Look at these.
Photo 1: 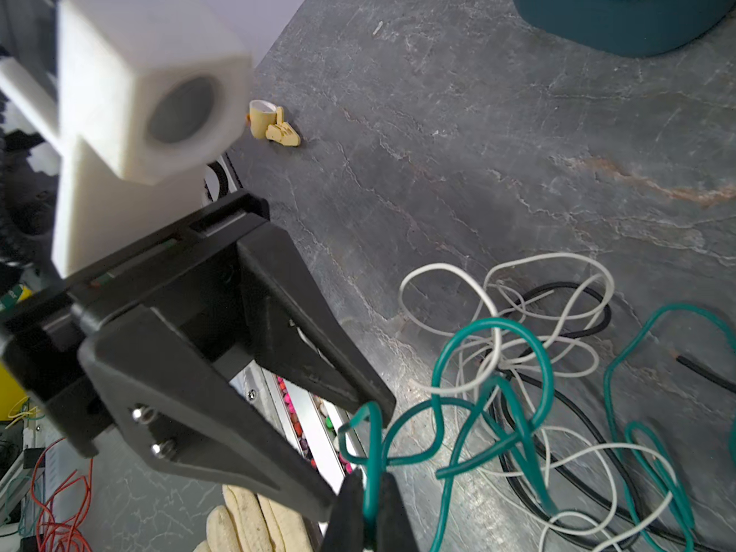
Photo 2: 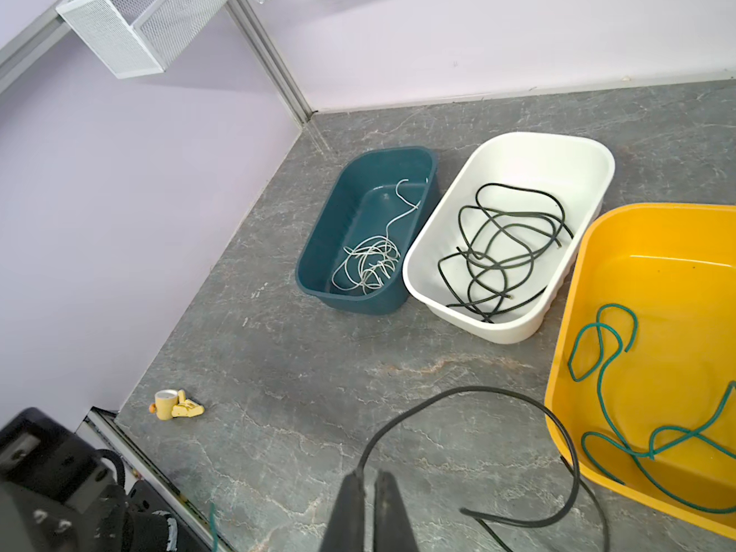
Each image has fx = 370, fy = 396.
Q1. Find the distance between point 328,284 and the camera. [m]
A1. 0.563 m

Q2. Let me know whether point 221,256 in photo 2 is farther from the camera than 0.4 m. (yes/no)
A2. yes

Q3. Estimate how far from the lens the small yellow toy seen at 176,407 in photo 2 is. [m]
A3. 0.551 m

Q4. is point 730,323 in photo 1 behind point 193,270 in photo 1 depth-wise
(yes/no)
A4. yes

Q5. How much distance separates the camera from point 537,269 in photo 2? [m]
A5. 0.434 m

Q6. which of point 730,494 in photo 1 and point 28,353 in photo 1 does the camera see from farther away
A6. point 730,494 in photo 1

